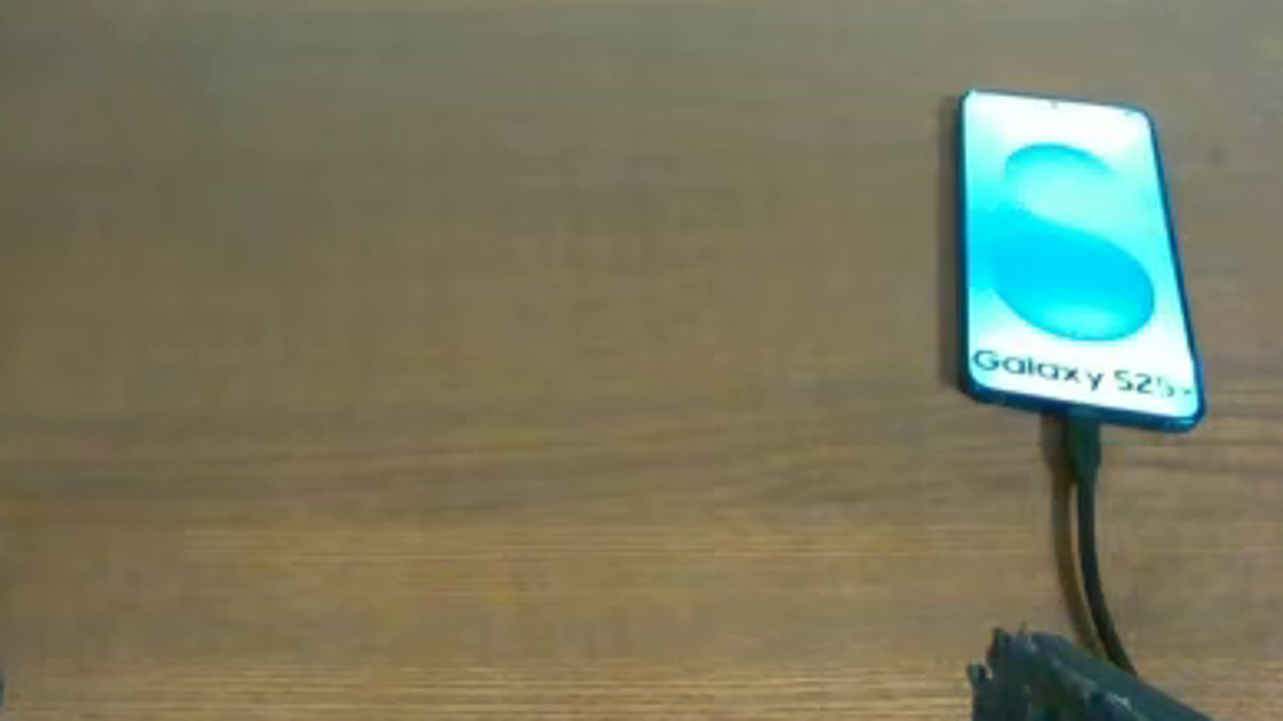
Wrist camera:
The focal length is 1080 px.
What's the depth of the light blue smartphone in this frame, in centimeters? roughly 38.7 cm
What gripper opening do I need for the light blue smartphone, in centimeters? roughly 7.7 cm
